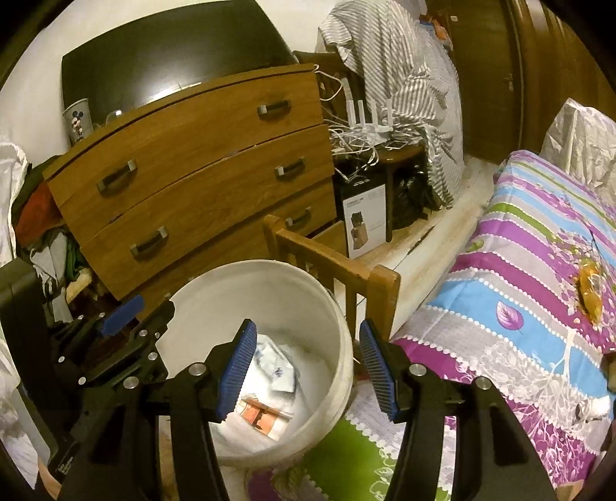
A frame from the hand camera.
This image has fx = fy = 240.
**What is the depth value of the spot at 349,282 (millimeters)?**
287mm.

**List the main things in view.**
Gripper, white tub, packets, chair, dresser, screen, bed, striped cloth, cables

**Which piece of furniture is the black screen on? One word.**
Dresser

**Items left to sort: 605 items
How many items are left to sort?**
There are 605 items left to sort.

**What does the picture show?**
A black gripper is in front of a white tub with small packets inside, in a bedroom with a wooden dresser and a colourful bed.

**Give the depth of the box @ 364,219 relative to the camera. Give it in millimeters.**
921mm.

